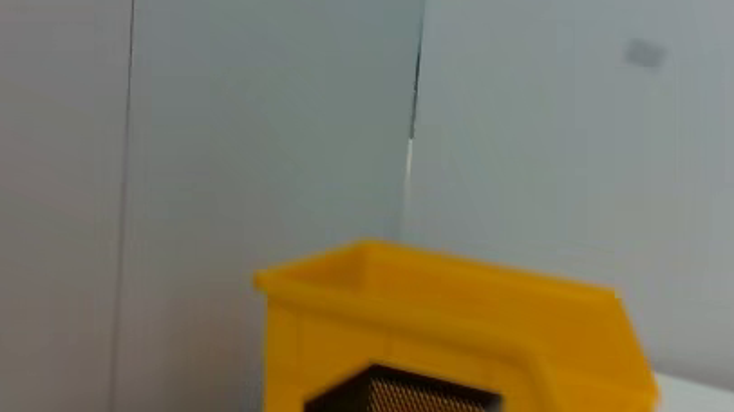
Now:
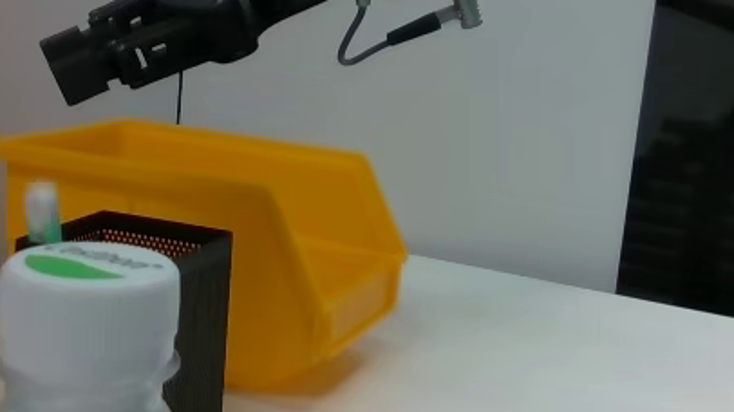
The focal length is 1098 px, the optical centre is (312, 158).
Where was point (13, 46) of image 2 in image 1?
[266, 169]
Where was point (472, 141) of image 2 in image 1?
[715, 256]
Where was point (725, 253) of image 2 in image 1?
out of view
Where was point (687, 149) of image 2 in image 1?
out of view
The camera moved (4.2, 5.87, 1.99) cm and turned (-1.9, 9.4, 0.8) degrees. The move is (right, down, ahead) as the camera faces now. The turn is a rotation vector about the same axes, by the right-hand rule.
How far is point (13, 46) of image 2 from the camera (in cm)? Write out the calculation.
In image 1: (266, 169)
Lens distortion: small
Without the rotation = (266, 169) rotated by (1.9, -9.4, -0.8) degrees = (83, 134)
Shift in y = 134 - 46 = 88 px
Pixels from centre = 134 - 158 = -24 px
Depth = (focal length * move down - pixels from centre * move ahead) / shift = (1098 * 5.87 - (-24) * 1.99) / 88 = (6445.26 - (-47.76)) / 88 = 6493.02 / 88 = 73.8 cm
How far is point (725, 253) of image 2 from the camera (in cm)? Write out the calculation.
In image 1: out of view, so can't triangulate
Depth by eye ~ 168.7 cm
